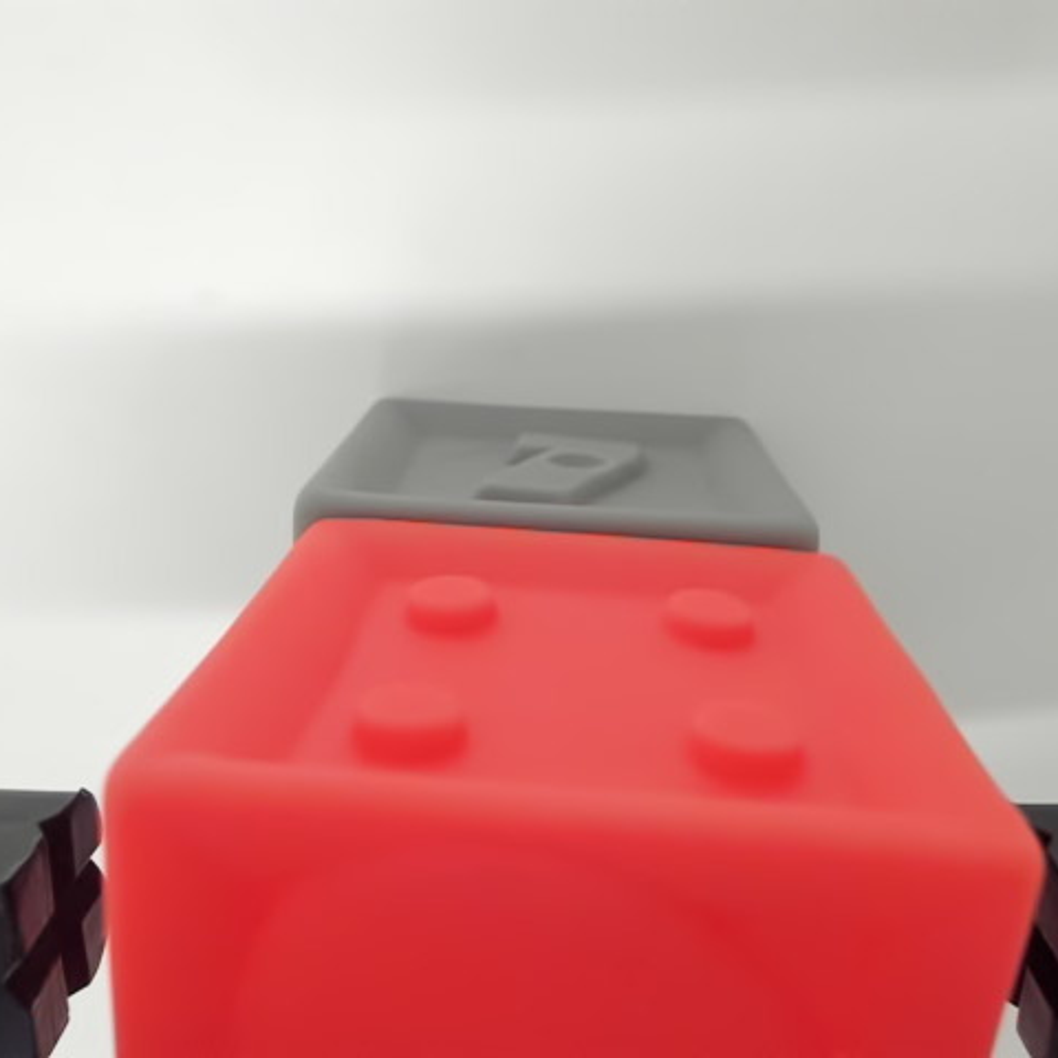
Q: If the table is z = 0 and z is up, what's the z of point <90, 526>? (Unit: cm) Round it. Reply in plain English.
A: Its height is 0 centimetres.
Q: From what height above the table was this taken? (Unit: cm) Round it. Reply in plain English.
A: The camera is at 16 centimetres.
